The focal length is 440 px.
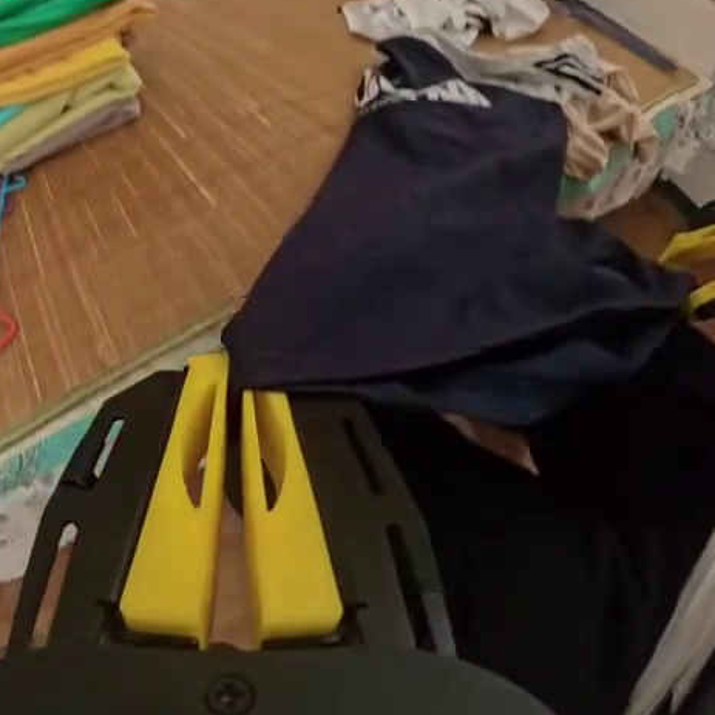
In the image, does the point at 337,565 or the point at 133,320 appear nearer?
the point at 337,565

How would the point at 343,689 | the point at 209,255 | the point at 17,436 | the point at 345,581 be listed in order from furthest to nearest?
the point at 209,255 > the point at 17,436 > the point at 345,581 > the point at 343,689

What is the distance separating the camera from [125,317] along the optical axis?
36.0 cm

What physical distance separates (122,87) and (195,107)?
0.110 m

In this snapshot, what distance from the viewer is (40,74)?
0.367 metres

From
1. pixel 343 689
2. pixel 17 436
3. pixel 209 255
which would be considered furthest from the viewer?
pixel 209 255

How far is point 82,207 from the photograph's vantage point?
1.393 feet

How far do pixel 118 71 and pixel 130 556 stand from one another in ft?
2.073

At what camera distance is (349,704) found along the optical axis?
4.7 cm

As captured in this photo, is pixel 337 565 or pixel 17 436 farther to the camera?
pixel 17 436

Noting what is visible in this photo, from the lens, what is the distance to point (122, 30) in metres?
0.403

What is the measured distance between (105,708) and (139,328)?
0.368 m

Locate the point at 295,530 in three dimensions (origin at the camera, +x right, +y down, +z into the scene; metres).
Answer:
(-0.010, 0.031, 0.075)

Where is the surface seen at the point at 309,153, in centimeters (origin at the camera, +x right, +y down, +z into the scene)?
(-4.9, -24.7, 49.3)

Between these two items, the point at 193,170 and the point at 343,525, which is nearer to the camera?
the point at 343,525

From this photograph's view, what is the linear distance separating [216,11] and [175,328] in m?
0.845

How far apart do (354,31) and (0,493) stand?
924 mm

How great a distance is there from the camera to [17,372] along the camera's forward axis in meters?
0.323

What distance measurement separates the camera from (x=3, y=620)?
1.996 feet

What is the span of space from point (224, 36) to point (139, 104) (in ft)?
0.923

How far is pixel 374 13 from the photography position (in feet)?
2.384

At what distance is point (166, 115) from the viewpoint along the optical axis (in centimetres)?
52.5

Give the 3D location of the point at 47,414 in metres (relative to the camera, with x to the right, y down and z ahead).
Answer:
(-0.269, 0.052, 0.311)
